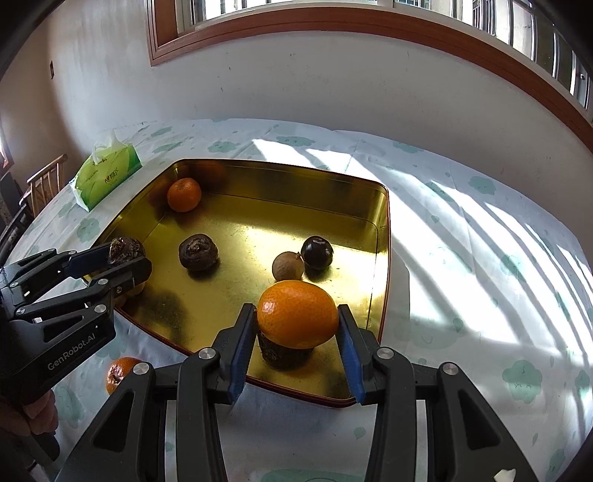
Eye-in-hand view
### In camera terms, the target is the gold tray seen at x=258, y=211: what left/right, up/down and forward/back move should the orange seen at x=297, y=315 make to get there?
left: 4.0 cm / up: 7.0 cm / forward: 14.0 cm

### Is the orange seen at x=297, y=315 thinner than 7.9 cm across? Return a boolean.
true

